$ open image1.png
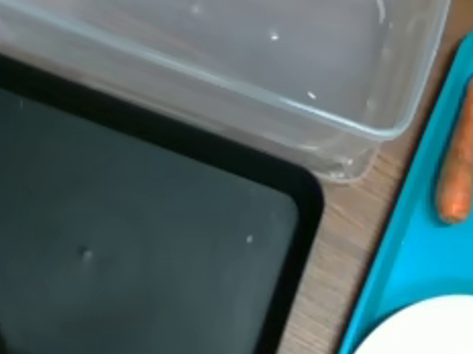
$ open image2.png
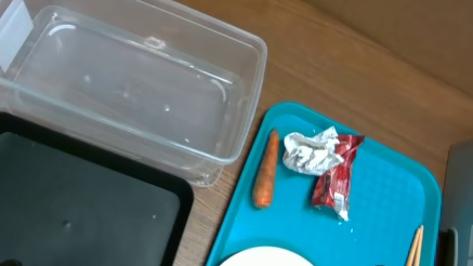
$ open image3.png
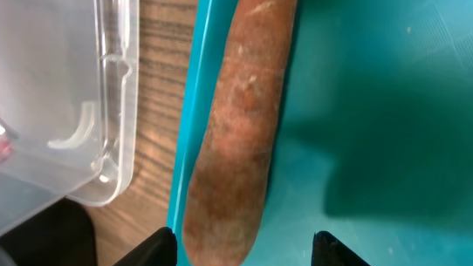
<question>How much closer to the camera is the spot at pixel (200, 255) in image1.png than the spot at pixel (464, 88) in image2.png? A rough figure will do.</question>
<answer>0.25 meters</answer>
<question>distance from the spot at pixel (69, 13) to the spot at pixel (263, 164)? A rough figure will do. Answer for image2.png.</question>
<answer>about 0.35 meters</answer>
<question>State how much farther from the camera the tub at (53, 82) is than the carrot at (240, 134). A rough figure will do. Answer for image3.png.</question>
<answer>about 0.05 meters</answer>
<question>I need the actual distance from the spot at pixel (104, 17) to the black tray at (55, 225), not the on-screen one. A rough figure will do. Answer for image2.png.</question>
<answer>about 0.30 meters</answer>
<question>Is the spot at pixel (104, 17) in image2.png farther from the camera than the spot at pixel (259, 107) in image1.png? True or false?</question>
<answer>true</answer>
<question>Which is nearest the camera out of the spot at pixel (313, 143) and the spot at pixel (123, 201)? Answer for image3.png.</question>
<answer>the spot at pixel (313, 143)</answer>
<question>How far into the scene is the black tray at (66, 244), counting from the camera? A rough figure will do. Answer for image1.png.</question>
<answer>about 0.45 meters</answer>
